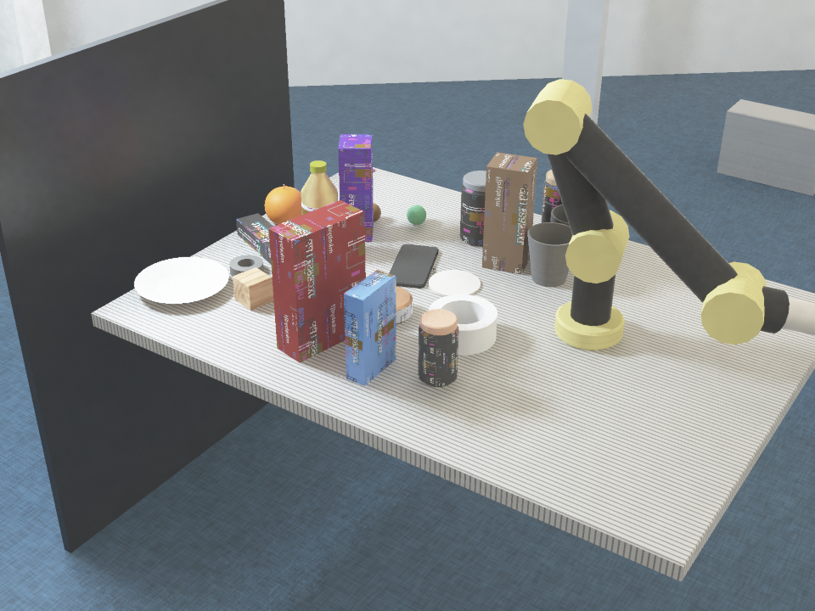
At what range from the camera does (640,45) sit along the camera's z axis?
4.883 m

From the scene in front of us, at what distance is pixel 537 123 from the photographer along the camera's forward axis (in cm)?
165.4

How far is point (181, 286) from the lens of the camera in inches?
78.18

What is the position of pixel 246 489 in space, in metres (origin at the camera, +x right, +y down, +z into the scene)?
(-0.373, 0.426, 2.530)

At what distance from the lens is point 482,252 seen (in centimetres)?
210.9

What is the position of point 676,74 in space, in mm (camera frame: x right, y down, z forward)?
(1222, -1052, 4969)

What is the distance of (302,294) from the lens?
1.726 meters

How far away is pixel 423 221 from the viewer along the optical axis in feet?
7.196

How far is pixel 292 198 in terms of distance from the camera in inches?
85.00

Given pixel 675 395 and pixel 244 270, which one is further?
pixel 244 270

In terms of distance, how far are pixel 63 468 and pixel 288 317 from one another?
0.785 metres

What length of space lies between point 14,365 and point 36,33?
1.277 meters

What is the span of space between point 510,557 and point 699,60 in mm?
3276

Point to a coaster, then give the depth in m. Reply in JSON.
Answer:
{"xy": [454, 283], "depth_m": 2.000}

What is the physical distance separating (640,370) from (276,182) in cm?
112.5

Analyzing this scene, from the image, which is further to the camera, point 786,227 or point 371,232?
point 786,227

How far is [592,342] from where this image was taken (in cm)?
180.7

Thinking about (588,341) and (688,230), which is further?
(588,341)

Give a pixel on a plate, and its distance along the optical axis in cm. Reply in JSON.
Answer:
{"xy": [181, 280], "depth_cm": 200.4}
